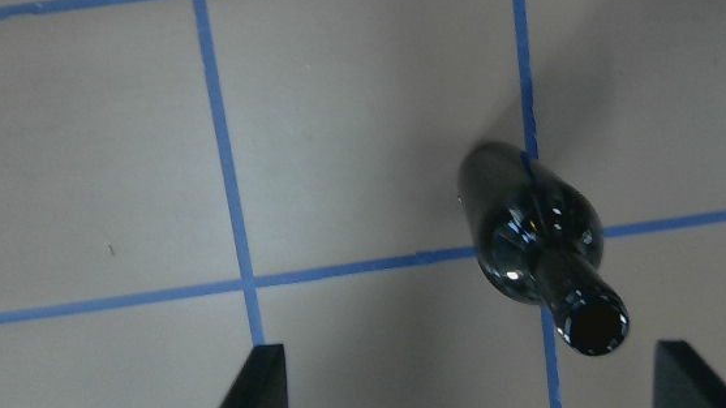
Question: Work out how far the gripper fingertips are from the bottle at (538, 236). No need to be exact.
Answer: 16 centimetres

